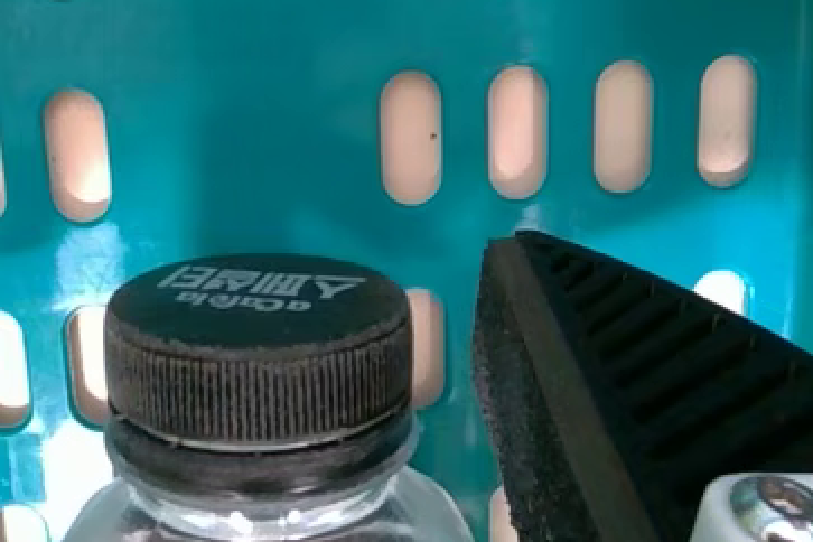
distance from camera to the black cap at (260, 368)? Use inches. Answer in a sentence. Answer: The z-distance from the camera to the black cap at (260, 368) is 3.7 inches.
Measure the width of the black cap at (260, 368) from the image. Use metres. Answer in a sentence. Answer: The black cap at (260, 368) is approximately 0.037 metres in width.
